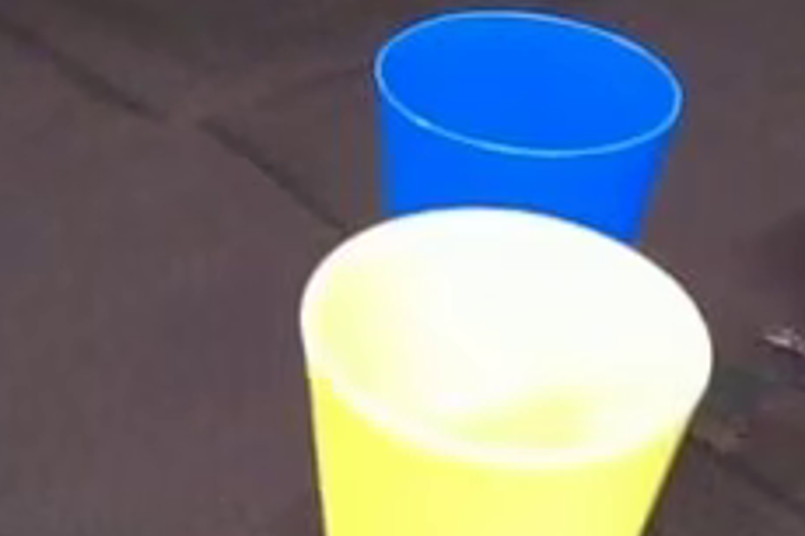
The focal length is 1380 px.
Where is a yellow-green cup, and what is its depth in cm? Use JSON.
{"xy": [509, 366], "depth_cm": 24.6}
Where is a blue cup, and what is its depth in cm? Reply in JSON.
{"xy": [509, 106], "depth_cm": 32.4}
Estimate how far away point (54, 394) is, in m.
0.32
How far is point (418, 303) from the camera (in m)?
0.24
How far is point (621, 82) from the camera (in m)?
0.31
